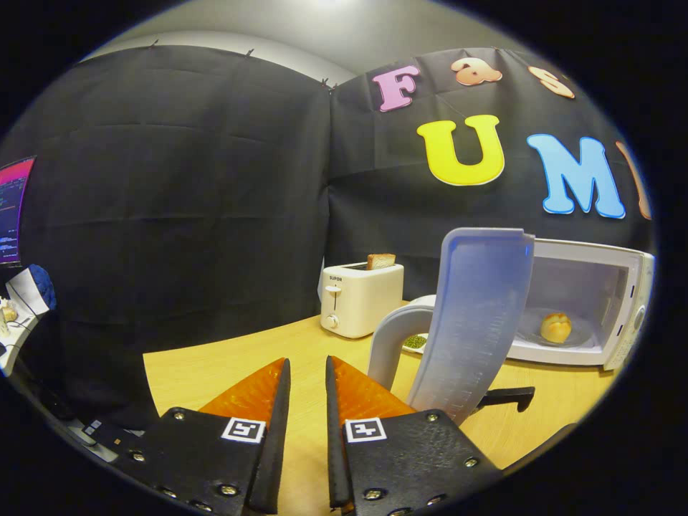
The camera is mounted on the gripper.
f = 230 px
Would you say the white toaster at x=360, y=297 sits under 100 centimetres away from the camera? yep
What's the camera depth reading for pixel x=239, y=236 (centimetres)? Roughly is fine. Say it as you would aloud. seventy-one centimetres
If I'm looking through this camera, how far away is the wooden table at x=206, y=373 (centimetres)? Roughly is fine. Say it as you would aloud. twenty-seven centimetres
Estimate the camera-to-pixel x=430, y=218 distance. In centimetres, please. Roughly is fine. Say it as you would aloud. seventy-two centimetres
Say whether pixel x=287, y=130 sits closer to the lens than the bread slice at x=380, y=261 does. nope
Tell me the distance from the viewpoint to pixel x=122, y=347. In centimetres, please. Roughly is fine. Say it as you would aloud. forty-three centimetres
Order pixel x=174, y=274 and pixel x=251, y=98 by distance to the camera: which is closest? pixel x=174, y=274
